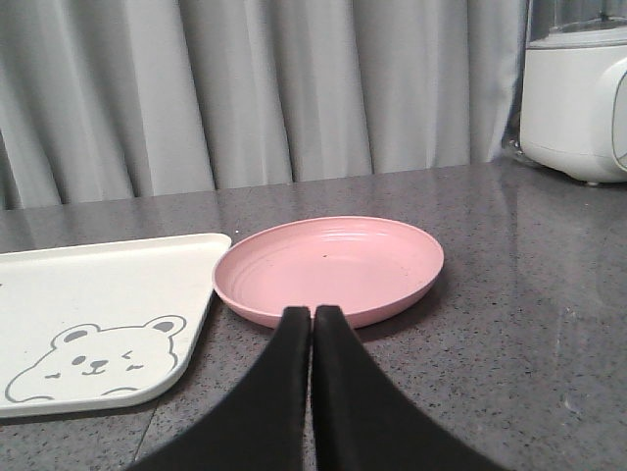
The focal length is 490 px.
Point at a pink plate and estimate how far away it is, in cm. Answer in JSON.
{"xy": [328, 266], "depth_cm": 46.2}
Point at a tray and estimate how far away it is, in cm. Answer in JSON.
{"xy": [99, 305], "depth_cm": 43.7}
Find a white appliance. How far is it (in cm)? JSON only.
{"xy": [577, 88], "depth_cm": 57.4}
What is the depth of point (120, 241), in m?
0.551
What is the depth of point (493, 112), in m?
0.760
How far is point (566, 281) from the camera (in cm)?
40.3
